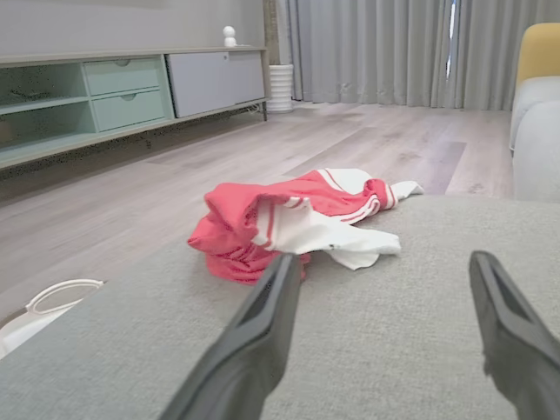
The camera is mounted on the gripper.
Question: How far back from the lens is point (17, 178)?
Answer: around 2138 millimetres

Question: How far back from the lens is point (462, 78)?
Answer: around 3430 millimetres

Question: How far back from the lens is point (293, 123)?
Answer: around 3051 millimetres

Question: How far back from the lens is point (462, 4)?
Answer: around 3260 millimetres

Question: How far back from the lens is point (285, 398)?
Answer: around 237 millimetres

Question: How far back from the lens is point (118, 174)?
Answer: around 2092 millimetres

